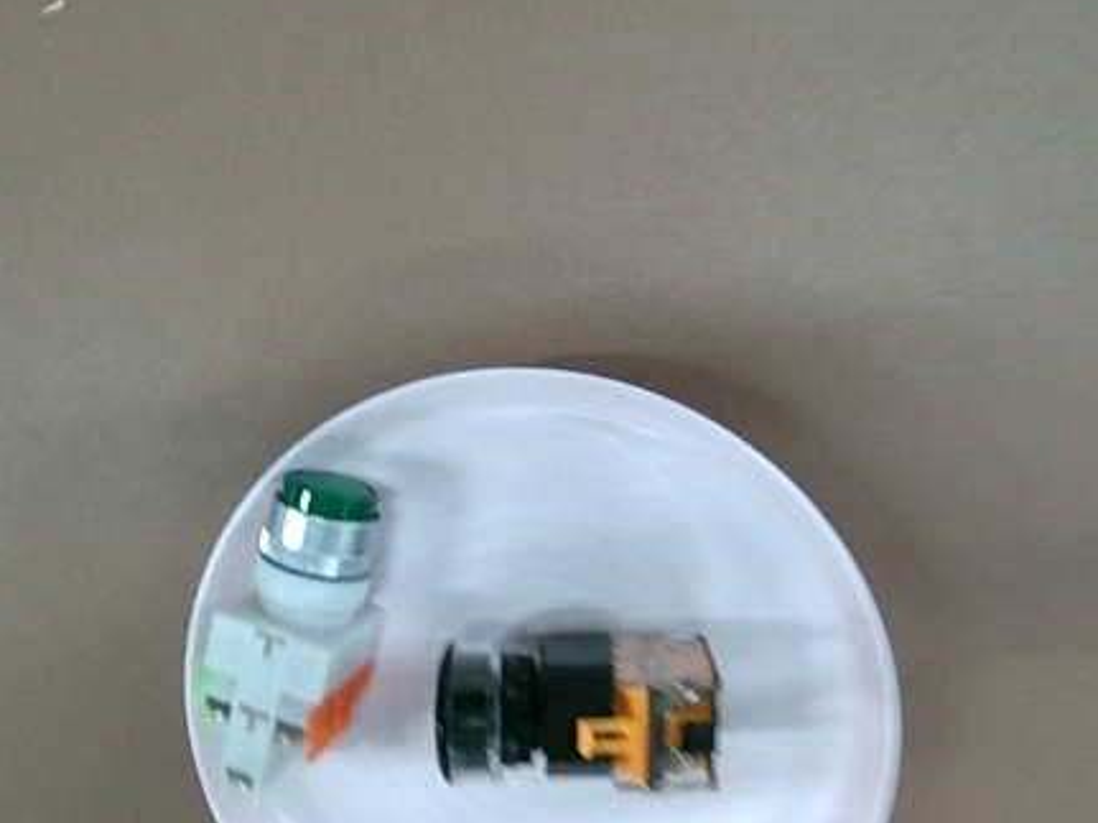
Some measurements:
**Give me a length estimate for the orange switch near <582, 709>. [millimeters]**
66 millimeters.

**At what distance from the camera does the pink plate near <696, 518> appear, in millimeters?**
253 millimeters.

**Looking at this photo, what's the depth of the orange switch near <582, 709>, in millimeters?**
234 millimeters.

**please estimate depth for the small white-and-green component near <291, 633>
[millimeters]**
236 millimeters.

